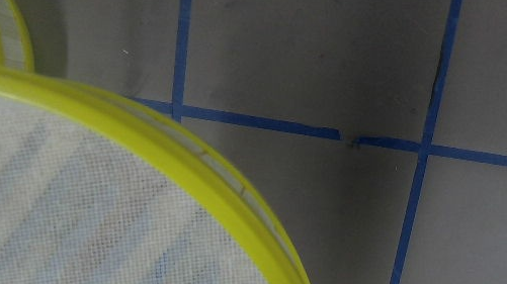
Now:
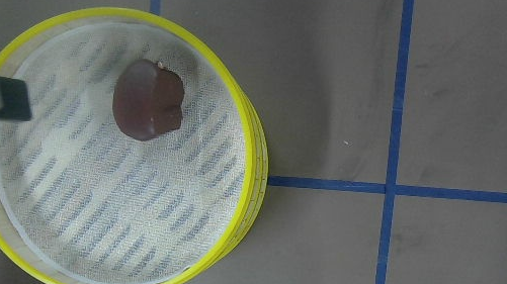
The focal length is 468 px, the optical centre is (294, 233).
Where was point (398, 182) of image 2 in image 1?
[185, 102]
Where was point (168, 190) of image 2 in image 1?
out of view
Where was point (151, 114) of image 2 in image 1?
out of view
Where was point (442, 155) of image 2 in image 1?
[233, 76]
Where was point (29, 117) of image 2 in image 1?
out of view
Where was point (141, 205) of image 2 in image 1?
out of view
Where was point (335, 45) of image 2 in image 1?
out of view
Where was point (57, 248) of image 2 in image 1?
out of view
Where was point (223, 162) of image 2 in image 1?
out of view
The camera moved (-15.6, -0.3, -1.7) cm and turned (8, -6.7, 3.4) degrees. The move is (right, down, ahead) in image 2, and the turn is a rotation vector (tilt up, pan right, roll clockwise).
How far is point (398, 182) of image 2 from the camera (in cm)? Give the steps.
Match in image 1: (185, 102)
Lens distortion: small
Corrected for the turn = (185, 102) rotated by (-8, 6.7, -3.4) degrees = (238, 177)
Disparity in x = 238 − 398 = -160 px
Pixels from centre = 238 − 294 = -56 px
Depth = (focal length × move right − pixels from centre × move ahead) / disparity = (468 × (-15.6) − (-56) × (-1.7)) / (-160) = (-7300.8 − 95.2) / (-160) = -7396 / (-160) = 46.2 cm
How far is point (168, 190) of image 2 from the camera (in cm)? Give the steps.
Match in image 1: out of view, so can't triangulate
Estimated depth ≈ 38.3 cm
